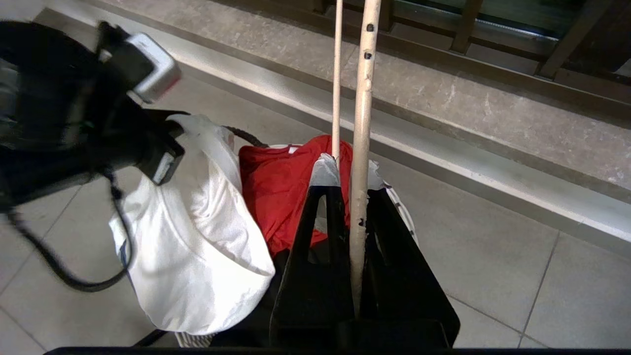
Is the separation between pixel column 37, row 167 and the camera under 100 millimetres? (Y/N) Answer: N.
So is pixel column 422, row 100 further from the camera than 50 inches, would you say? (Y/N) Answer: N.
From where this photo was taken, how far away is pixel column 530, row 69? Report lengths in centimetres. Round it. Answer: 48
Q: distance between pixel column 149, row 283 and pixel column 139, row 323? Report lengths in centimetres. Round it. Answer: 55
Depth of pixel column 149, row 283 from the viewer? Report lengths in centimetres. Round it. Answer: 36
